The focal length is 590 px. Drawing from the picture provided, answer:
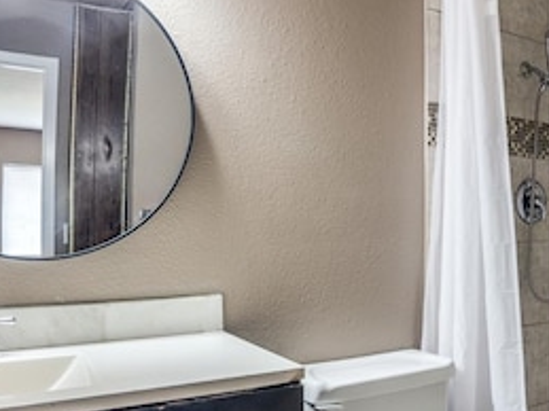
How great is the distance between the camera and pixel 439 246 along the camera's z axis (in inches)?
78.9

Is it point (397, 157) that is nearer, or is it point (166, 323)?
point (166, 323)

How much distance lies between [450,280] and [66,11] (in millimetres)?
1371

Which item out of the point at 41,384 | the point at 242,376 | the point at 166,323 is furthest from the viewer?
the point at 166,323

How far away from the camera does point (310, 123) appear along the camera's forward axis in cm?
191

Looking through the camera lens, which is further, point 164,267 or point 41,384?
point 164,267

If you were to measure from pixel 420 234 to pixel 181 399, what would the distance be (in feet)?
3.92

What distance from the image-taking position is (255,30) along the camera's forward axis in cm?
185

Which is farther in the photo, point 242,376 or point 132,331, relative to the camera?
point 132,331

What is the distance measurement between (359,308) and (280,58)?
853 millimetres

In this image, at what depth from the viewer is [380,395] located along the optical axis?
1630 millimetres

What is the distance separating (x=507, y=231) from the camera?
182cm

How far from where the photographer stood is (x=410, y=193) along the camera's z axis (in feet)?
6.79

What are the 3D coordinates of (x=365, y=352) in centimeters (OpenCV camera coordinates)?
(32, 51, 197)

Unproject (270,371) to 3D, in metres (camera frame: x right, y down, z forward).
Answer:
(0.00, 0.35, 1.23)

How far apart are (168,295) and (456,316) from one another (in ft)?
2.99

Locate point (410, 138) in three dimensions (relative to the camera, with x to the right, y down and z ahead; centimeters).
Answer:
(50, -24, 208)

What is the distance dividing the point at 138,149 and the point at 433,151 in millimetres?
1020

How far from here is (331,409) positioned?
5.15 ft

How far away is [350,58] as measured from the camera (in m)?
1.99

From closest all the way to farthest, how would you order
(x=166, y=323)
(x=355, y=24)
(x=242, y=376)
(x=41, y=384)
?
(x=242, y=376)
(x=41, y=384)
(x=166, y=323)
(x=355, y=24)

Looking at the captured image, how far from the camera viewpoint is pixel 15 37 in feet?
5.38

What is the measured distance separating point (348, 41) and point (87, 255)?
3.46ft
